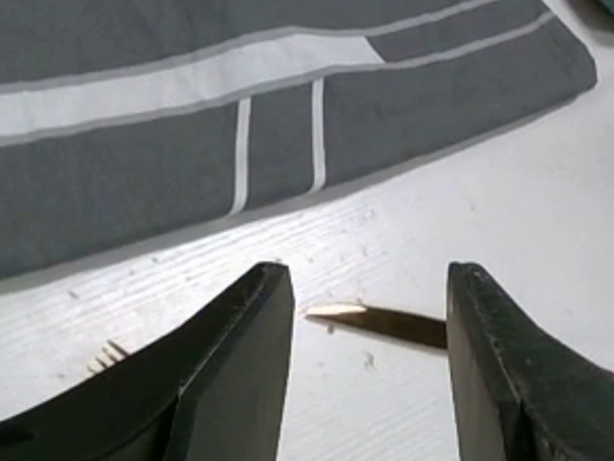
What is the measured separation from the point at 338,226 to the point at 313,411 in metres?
0.11

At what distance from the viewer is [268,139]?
481 mm

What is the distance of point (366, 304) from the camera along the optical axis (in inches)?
18.06

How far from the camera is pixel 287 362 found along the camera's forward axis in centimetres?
14.6

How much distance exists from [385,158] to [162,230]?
0.14m

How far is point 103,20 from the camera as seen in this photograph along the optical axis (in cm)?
48.6

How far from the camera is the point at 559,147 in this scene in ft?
1.82

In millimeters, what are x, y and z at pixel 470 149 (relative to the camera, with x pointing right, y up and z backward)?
(106, 52, -530)

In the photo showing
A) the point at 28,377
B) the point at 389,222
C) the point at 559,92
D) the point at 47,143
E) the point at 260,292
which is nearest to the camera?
the point at 260,292

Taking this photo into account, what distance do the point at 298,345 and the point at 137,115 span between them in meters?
0.15

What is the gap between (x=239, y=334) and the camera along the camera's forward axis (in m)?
0.11

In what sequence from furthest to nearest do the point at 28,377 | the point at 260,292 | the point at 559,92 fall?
the point at 559,92 → the point at 28,377 → the point at 260,292

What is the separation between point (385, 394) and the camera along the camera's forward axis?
438 mm

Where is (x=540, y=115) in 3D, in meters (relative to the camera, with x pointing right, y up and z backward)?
(0.163, 0.080, -0.564)

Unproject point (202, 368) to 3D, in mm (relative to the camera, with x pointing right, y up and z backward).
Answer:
(-11, -15, -96)

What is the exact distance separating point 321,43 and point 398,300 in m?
0.17

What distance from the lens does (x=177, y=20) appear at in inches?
19.75

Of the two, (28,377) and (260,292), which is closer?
(260,292)

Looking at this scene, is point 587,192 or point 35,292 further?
point 587,192

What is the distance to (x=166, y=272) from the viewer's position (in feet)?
1.42

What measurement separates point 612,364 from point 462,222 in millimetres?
125

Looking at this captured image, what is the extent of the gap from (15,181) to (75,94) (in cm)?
6.2

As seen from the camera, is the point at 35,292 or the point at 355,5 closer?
the point at 35,292
